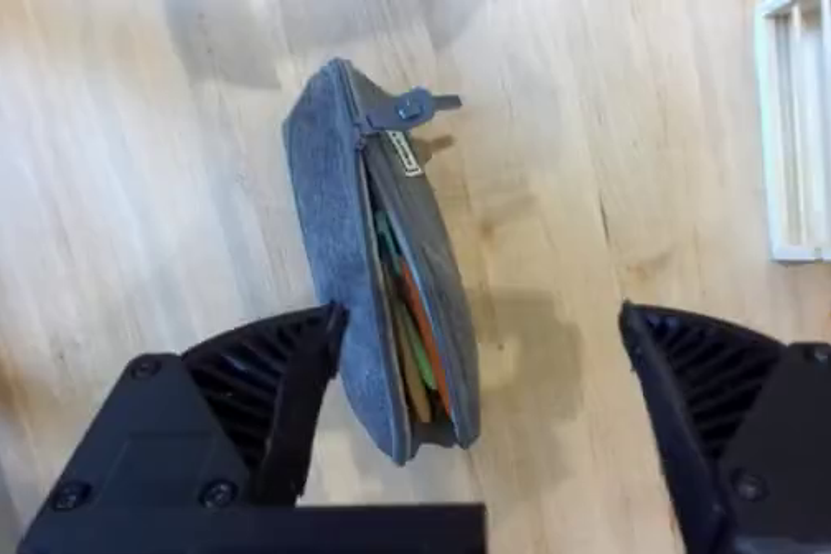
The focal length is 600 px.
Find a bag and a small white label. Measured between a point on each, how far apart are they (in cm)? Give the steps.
Bag: pixel (384, 272), depth: about 32.0 cm
Small white label: pixel (403, 149), depth: about 34.1 cm
Offset in the image plane: about 7.1 cm
Depth offset = 34.1 - 32.0 = 2.1 cm
Straight-line distance = sqrt(offset in the image plane^2 + depth offset^2) = sqrt(7.1^2 + 2.1^2) = 7.4 cm
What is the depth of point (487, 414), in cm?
41.9
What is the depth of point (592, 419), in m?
0.433
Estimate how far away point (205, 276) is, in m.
0.383
